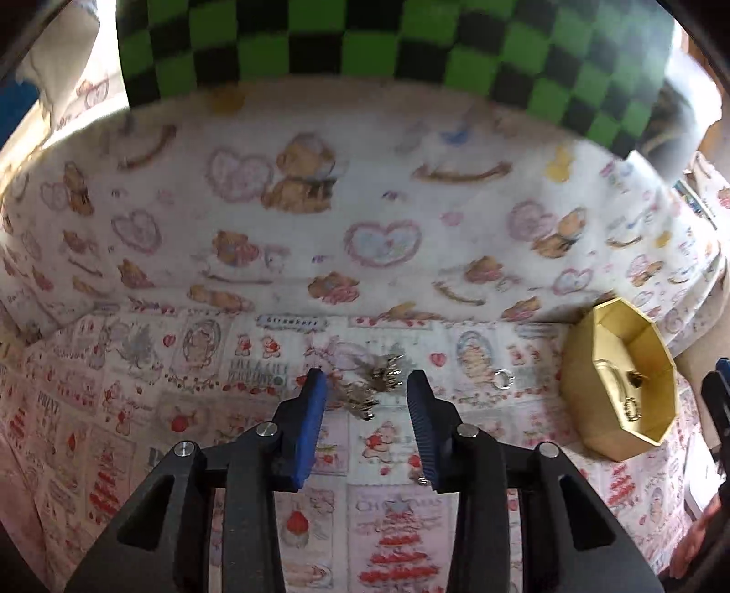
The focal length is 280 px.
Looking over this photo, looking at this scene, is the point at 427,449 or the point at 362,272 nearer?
the point at 427,449

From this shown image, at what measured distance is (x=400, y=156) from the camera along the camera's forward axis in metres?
0.092

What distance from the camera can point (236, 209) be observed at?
0.349ft

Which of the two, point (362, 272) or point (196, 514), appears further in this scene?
point (362, 272)

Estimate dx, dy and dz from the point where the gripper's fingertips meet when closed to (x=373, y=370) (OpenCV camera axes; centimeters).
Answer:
(0.6, 0.3, 2.6)

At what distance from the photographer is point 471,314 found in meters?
0.178

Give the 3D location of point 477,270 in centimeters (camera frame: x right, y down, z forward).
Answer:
(6.3, -1.9, 14.5)

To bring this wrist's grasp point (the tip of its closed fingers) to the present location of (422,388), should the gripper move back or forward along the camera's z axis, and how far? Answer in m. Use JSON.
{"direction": "back", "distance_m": 0.032}

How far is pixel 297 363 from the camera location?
0.153m

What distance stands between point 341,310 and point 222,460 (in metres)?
0.118

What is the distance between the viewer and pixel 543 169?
9.0 centimetres

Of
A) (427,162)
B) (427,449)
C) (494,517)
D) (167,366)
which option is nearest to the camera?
(494,517)

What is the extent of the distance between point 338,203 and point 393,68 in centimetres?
6.4

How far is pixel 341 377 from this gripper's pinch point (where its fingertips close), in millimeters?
26

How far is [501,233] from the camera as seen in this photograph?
0.401ft

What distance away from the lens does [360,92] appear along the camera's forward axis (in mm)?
72

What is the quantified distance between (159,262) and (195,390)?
0.076 meters

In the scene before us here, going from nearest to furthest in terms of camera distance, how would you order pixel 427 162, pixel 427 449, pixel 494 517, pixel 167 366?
pixel 494 517, pixel 427 449, pixel 427 162, pixel 167 366

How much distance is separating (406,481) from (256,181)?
0.508 ft

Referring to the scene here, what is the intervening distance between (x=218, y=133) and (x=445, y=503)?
0.194 m

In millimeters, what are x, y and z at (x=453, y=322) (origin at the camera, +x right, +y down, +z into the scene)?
(60, 12, 181)

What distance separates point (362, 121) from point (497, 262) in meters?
0.102

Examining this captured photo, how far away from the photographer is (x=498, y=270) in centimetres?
14.4

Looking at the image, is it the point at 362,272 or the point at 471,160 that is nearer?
the point at 471,160

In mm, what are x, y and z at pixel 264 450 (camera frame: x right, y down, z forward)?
(-27, 40, 66)

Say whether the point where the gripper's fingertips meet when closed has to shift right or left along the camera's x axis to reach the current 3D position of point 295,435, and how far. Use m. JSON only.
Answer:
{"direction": "left", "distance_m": 0.020}

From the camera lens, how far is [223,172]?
0.300 ft
